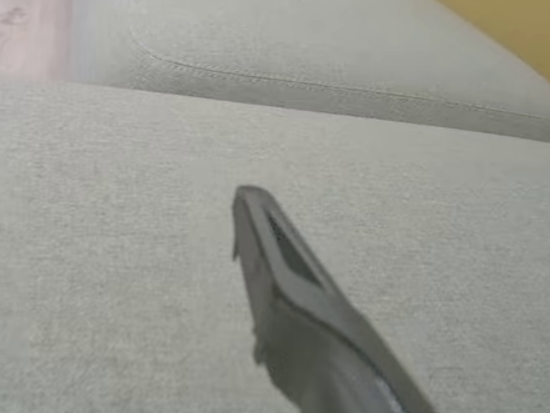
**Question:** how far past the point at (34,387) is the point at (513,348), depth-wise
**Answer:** 9.5 cm more distance.

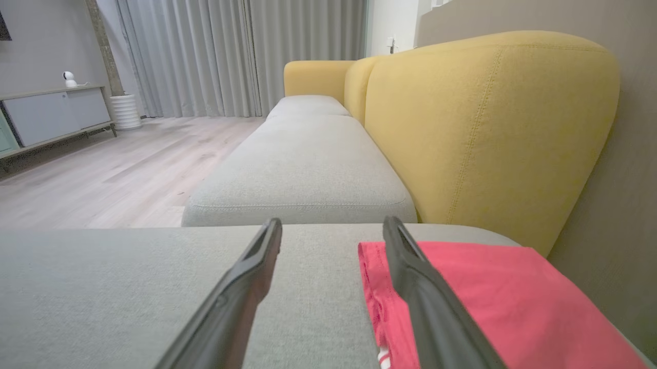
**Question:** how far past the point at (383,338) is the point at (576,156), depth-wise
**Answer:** 25.4 cm more distance.

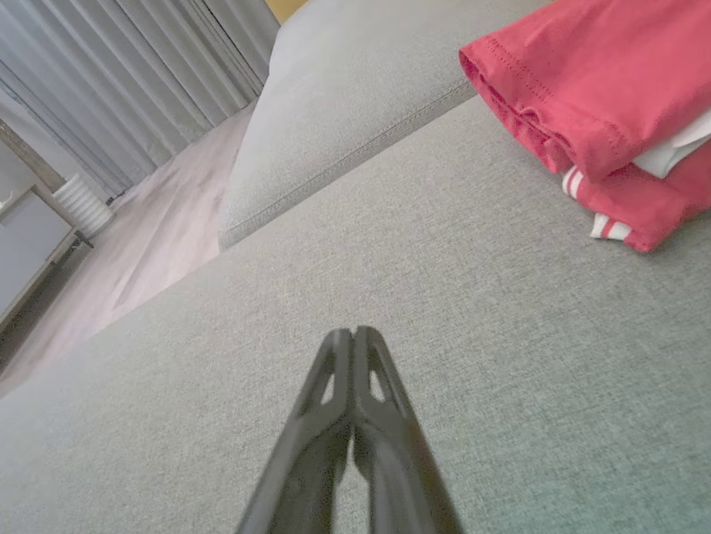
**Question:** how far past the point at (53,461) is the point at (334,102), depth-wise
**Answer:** 35.4 cm more distance.

